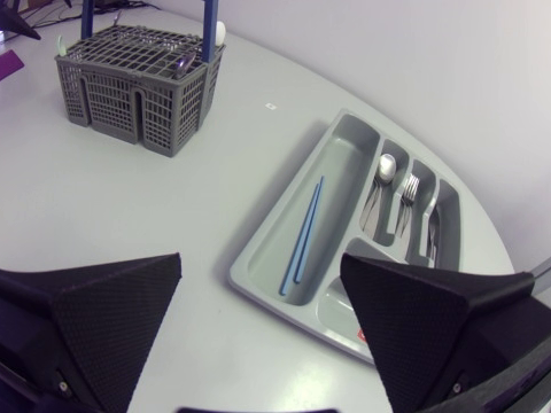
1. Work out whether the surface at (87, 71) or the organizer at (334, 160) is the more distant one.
Probably the organizer at (334, 160).
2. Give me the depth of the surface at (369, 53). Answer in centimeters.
53.8 centimeters from the camera.
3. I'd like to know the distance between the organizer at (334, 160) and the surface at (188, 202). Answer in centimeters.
My estimate is 25.0 centimeters.
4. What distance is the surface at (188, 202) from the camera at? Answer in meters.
The surface at (188, 202) sits about 0.300 meters away.
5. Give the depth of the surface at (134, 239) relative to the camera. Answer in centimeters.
Close to 25.2 centimeters.
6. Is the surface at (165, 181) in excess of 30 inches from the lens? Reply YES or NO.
NO
